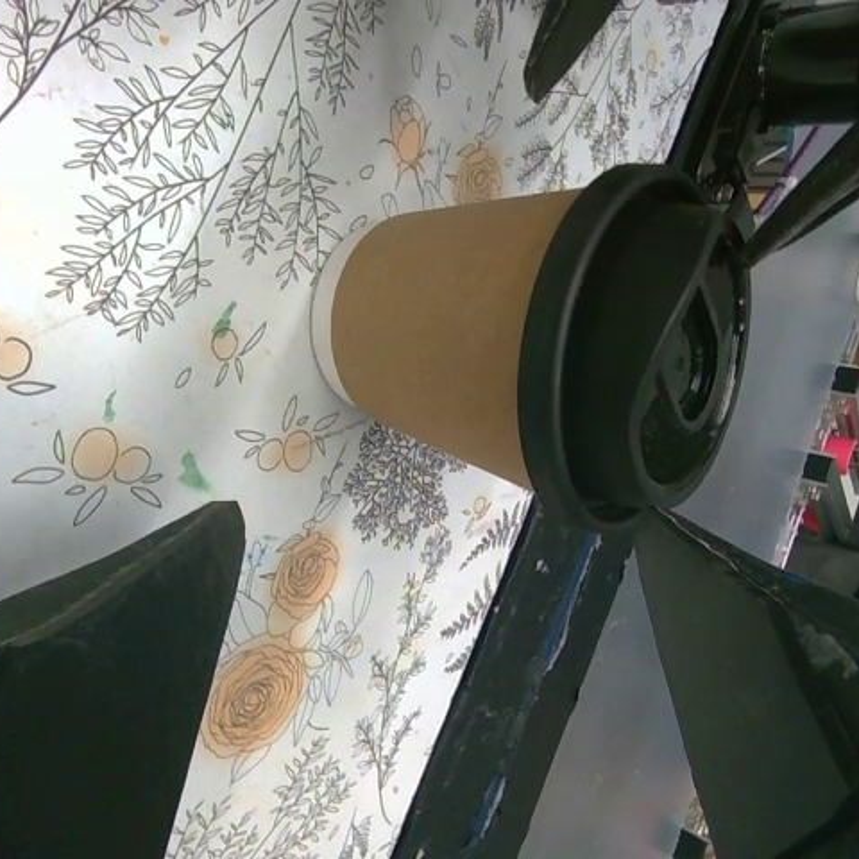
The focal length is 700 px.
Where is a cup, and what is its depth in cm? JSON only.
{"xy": [553, 339], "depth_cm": 14.1}
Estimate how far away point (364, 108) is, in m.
0.205
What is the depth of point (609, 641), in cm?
43.5
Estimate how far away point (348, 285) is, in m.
0.197
